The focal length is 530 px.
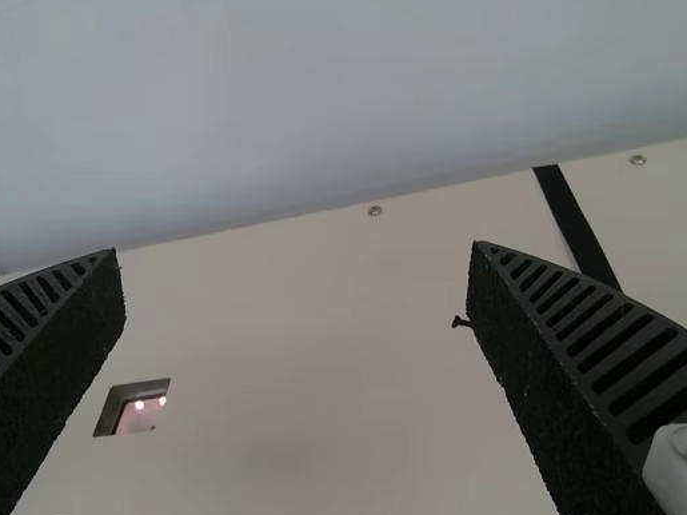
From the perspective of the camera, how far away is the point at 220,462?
39.5 cm

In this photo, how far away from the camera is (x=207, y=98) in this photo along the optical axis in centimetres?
55.9

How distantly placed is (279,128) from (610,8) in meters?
0.343

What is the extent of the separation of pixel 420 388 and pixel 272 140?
0.329 m

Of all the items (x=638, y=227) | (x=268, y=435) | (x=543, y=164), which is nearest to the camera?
(x=268, y=435)

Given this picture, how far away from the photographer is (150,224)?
0.664m

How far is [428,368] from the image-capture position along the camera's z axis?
0.410 meters

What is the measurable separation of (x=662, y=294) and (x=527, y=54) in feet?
0.871

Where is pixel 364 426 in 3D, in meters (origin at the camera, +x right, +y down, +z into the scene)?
(0.016, 0.125, 0.388)

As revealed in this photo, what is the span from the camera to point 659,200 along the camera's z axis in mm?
477

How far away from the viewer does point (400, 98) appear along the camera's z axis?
55.4 centimetres

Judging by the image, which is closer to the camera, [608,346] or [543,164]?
[608,346]

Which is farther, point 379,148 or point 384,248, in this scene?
point 379,148

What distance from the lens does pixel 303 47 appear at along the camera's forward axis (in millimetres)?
523

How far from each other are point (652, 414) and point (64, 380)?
0.315ft

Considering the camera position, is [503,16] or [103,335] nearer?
[103,335]

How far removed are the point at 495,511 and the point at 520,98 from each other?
0.406m

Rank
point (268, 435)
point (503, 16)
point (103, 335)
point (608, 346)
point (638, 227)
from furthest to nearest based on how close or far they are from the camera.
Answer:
point (503, 16)
point (638, 227)
point (268, 435)
point (103, 335)
point (608, 346)

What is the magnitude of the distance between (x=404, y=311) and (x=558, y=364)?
0.378m

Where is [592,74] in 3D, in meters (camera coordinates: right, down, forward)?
(0.251, -0.185, 0.534)

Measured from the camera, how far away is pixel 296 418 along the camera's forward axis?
0.407 metres

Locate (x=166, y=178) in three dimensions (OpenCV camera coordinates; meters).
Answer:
(-0.213, -0.095, 0.623)

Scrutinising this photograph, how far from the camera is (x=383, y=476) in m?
0.357
